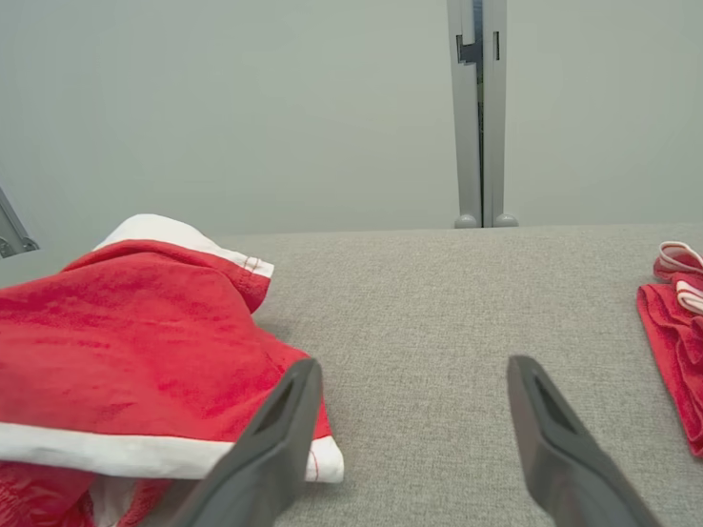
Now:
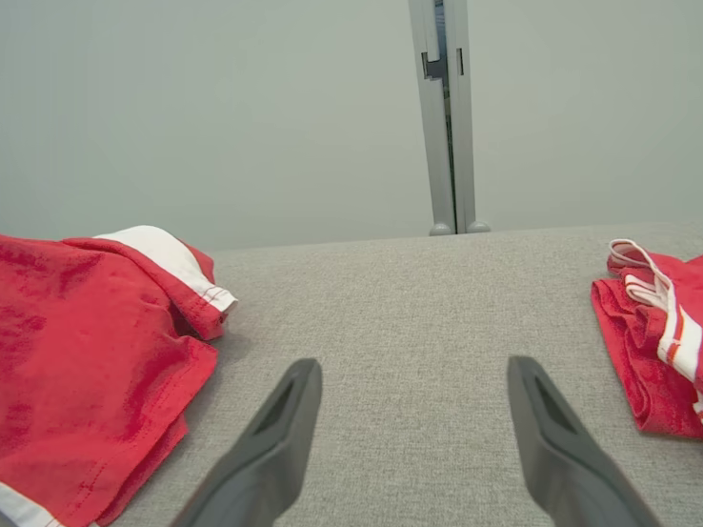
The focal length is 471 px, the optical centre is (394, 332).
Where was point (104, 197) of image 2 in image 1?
[125, 176]
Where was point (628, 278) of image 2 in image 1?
[679, 285]
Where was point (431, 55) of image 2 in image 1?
[466, 38]
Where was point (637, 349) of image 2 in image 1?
[692, 364]
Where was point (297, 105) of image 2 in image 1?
[324, 87]
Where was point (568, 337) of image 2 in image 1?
[612, 347]
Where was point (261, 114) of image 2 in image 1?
[287, 95]
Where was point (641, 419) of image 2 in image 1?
[697, 444]
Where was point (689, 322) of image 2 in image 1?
out of view
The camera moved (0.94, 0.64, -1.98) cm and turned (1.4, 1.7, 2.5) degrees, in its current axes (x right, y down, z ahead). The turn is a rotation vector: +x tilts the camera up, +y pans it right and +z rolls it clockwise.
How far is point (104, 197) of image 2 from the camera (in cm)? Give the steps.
Match in image 1: (125, 176)
Lens distortion: small
Corrected for the turn = (125, 176) rotated by (-1.4, -1.7, -2.5) degrees = (102, 198)
Parallax in x = 102 - 104 = -2 px, too small to triangulate
Depth by eye ≈ 90.3 cm
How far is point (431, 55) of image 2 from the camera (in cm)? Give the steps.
Match in image 1: (466, 38)
Lens distortion: small
Corrected for the turn = (466, 38) rotated by (-1.4, -1.7, -2.5) degrees = (438, 52)
Parallax in x = 438 - 431 = 7 px, too small to triangulate
Depth by eye ≈ 69.5 cm
